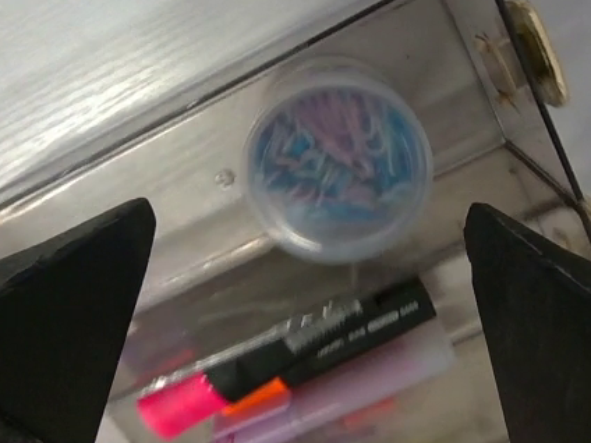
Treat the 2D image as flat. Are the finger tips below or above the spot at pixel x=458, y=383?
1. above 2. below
1
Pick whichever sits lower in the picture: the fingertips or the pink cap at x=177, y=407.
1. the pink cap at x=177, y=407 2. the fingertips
1
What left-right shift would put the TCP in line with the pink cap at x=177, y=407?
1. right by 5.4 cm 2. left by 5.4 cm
2
